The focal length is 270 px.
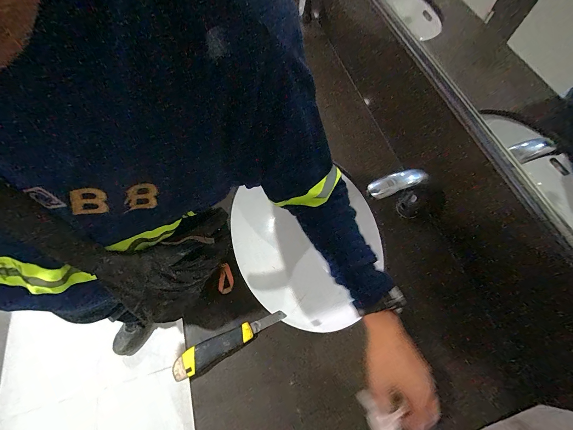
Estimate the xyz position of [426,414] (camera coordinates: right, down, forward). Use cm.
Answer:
(18.3, 26.0, 34.9)

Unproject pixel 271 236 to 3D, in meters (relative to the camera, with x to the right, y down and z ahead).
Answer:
(-0.042, 0.062, 0.763)

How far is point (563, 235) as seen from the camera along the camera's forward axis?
0.38m

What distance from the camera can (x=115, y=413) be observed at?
1074 millimetres

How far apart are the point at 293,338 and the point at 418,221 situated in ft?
1.24

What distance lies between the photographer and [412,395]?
0.35 meters

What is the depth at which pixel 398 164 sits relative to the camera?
66.2cm

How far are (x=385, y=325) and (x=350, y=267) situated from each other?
93 millimetres

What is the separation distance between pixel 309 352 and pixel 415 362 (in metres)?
0.19

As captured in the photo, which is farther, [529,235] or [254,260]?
[254,260]

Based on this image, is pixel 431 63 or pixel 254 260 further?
pixel 254 260

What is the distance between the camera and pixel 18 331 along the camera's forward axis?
124.9 cm

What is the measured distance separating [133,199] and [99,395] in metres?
1.33

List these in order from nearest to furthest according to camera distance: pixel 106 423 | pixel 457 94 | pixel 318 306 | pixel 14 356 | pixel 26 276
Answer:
pixel 26 276 < pixel 457 94 < pixel 318 306 < pixel 106 423 < pixel 14 356

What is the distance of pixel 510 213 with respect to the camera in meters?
0.45

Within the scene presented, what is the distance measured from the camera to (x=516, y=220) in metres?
0.44

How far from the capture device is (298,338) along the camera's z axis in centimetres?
50.8

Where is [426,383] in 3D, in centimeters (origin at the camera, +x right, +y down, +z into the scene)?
(18.6, 22.3, 35.6)

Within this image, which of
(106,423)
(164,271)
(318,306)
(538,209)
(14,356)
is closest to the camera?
(164,271)

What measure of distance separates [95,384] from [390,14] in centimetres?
166.8

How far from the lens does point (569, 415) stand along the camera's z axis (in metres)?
0.40

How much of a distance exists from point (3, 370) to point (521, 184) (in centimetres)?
191.4

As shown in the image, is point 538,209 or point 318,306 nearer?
point 538,209
